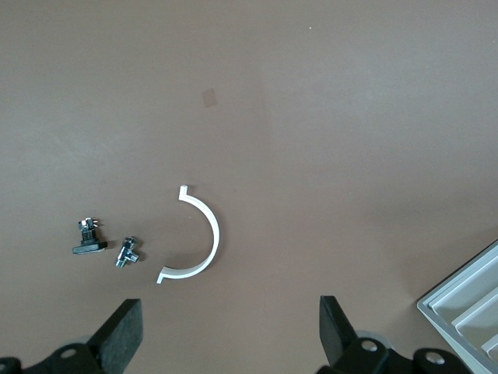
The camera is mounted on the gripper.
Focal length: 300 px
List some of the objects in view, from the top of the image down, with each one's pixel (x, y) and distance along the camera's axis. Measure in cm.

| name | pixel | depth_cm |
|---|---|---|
| black electrical connector | [90, 243] | 57.2 |
| silver metal connector | [127, 253] | 57.1 |
| white curved plastic part | [166, 272] | 57.9 |
| gray plastic tray | [463, 308] | 54.5 |

